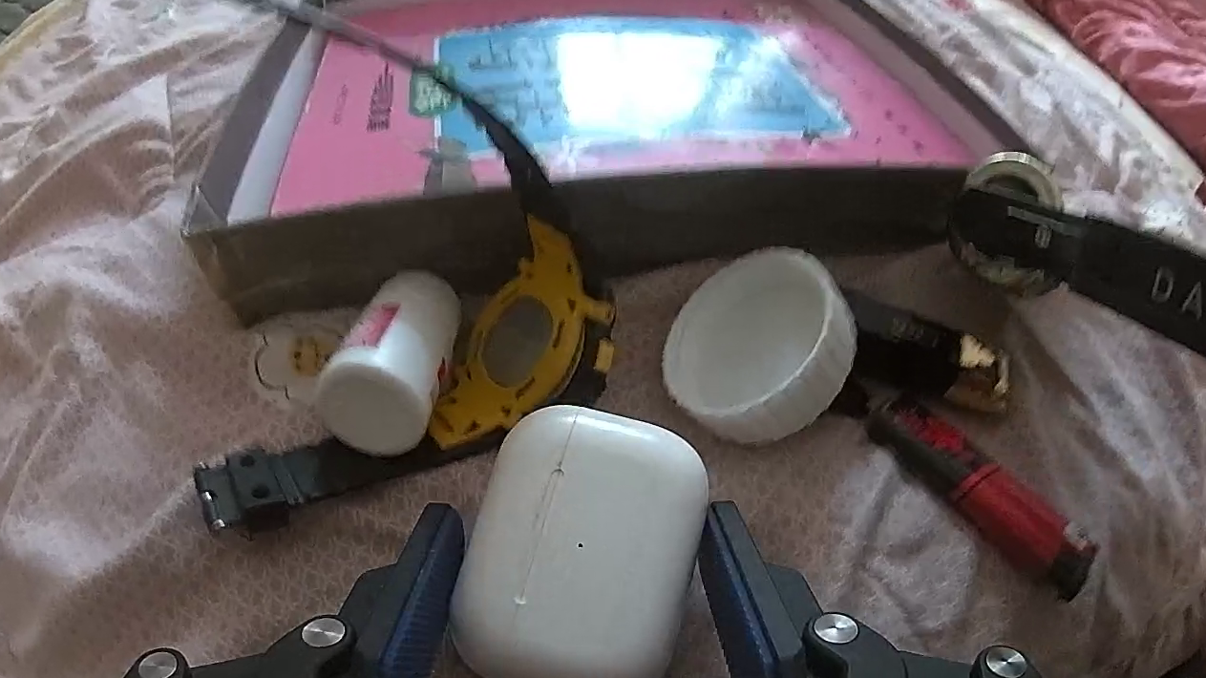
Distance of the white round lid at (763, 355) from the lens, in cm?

14.0 centimetres

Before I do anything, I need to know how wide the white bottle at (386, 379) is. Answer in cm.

2.5 centimetres

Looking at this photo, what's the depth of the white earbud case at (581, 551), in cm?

10.1 centimetres

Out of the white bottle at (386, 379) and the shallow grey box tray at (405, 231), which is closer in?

the white bottle

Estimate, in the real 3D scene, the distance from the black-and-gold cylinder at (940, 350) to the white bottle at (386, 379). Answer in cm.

15.2 centimetres

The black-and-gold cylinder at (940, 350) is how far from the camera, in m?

0.154 metres

